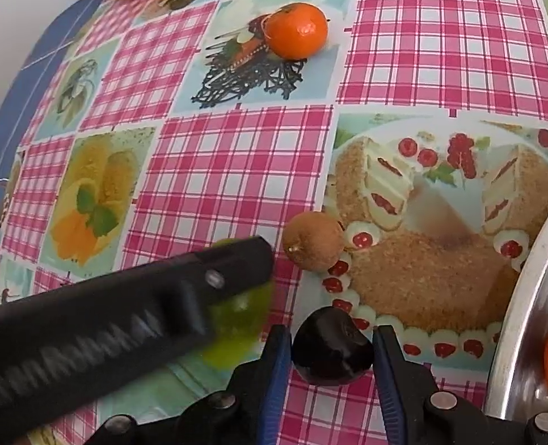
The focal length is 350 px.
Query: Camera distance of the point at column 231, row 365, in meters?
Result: 0.156 m
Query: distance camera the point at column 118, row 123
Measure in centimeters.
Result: 25.6 cm
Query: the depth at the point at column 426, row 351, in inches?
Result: 4.8 in
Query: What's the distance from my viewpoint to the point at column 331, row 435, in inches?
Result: 5.0 in
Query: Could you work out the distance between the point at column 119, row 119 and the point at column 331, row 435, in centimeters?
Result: 26.5 cm
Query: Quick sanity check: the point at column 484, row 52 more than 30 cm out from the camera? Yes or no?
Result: No
